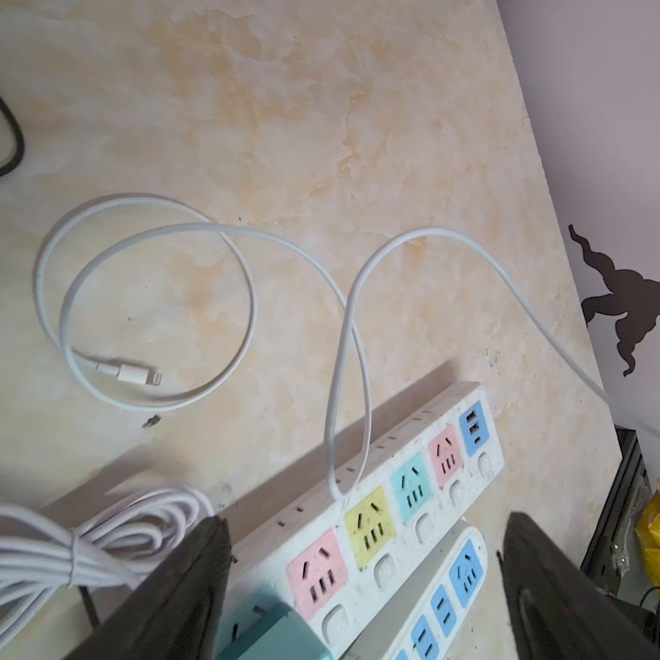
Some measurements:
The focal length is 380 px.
Should someone push the smaller strip at (x=436, y=611) leftward, as the camera sees it, to bring it within the gripper's reach?
Answer:
yes
With the camera's leftward direction counted as positive, is the sideways correction the gripper needs to line up with the smaller strip at (x=436, y=611) positive or negative?
Answer:
negative
